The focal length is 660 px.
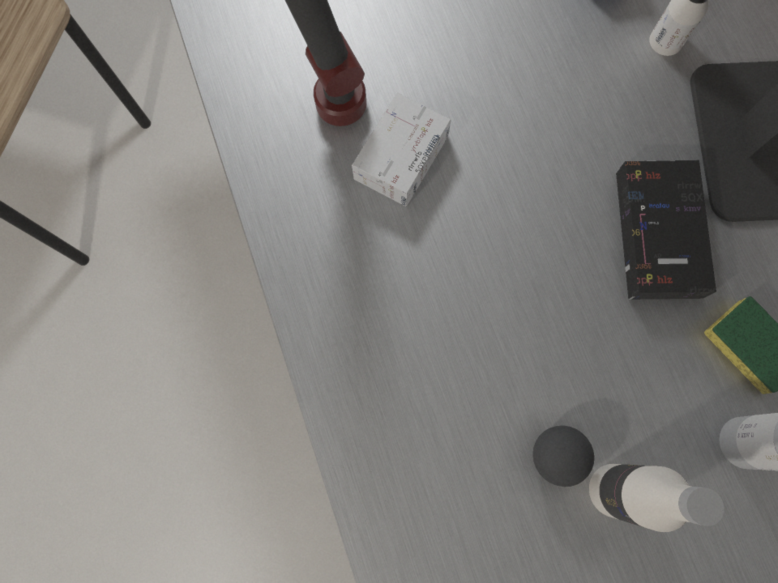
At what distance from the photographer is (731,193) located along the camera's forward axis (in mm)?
839

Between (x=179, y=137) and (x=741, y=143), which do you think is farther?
(x=179, y=137)

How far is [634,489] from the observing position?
2.064 feet

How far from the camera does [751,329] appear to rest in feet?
2.559

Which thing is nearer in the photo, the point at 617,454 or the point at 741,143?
the point at 617,454

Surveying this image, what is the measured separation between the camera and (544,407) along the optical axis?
31.06 inches

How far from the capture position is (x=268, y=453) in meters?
1.495

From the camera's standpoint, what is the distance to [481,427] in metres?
0.784

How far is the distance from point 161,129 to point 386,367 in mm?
1169

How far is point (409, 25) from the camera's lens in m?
0.912

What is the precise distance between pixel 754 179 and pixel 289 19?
2.130 feet

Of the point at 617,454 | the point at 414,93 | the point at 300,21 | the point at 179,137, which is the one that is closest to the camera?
the point at 300,21

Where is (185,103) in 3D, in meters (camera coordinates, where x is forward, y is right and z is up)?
(1.703, -0.520, 0.483)

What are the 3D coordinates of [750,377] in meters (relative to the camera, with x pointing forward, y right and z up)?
(0.784, 0.427, -0.102)

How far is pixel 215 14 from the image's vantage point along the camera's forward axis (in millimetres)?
920

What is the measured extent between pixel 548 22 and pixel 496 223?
30.2cm

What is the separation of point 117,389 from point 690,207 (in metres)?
1.273
